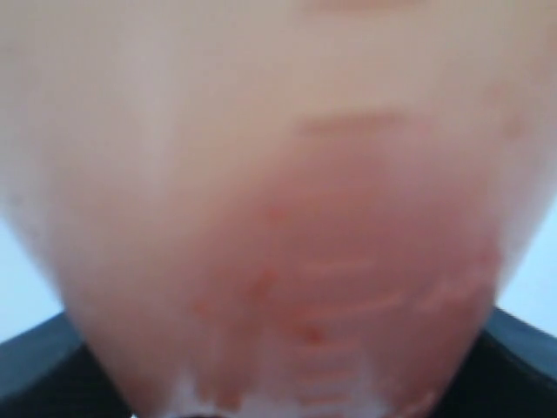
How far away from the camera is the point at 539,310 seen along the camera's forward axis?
0.21 metres

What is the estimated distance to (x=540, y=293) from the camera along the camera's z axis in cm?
21.1
